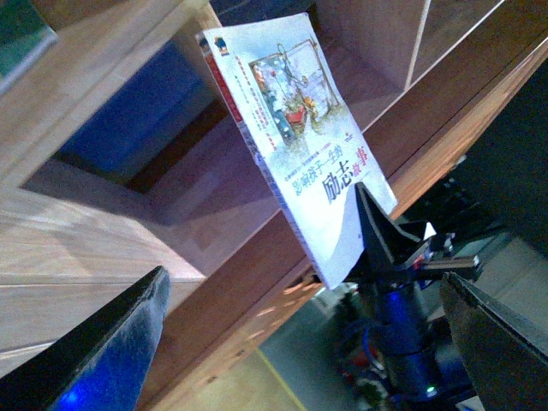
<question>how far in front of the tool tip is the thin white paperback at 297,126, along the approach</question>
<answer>Close to 19.0 centimeters.</answer>
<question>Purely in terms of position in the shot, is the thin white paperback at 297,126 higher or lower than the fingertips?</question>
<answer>The thin white paperback at 297,126 is higher in the shot.</answer>
